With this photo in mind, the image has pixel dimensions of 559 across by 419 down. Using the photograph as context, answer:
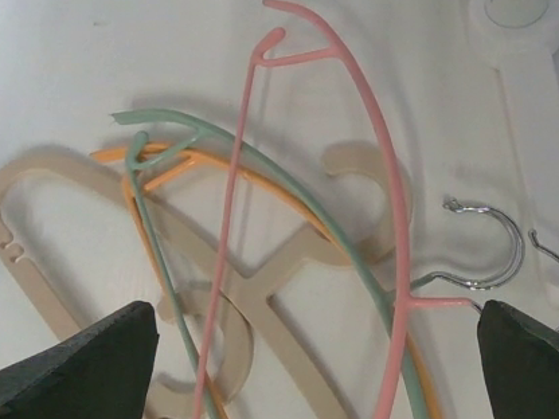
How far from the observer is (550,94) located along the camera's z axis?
32.4cm

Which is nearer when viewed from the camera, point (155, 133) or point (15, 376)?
point (15, 376)

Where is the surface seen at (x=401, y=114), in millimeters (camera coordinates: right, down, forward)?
(78, -60, 369)

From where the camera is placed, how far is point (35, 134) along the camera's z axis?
18.14 inches

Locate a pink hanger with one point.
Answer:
(402, 275)

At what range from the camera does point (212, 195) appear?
390mm

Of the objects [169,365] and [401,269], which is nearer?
[401,269]

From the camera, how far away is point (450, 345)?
306mm

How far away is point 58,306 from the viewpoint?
0.38 m

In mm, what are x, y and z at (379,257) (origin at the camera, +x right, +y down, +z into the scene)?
(59, 28, 334)

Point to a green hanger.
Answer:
(163,263)

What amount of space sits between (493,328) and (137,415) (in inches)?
3.36

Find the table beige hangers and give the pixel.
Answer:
(10, 176)

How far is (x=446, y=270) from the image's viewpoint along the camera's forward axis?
32.2 cm

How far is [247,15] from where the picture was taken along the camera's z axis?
43.9 cm

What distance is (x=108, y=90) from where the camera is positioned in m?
0.46

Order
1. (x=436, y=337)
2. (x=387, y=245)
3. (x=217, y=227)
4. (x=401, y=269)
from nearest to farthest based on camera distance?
(x=401, y=269) → (x=436, y=337) → (x=387, y=245) → (x=217, y=227)

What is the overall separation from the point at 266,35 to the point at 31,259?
0.23m

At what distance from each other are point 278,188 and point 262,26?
138 millimetres

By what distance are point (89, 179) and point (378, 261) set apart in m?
0.21
